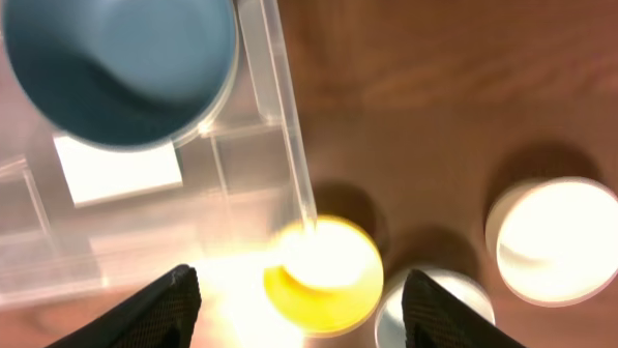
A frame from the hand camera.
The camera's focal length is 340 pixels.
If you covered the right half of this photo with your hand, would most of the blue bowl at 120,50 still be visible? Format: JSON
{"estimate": "yes"}
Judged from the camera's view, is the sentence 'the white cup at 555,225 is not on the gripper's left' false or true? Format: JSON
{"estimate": "true"}
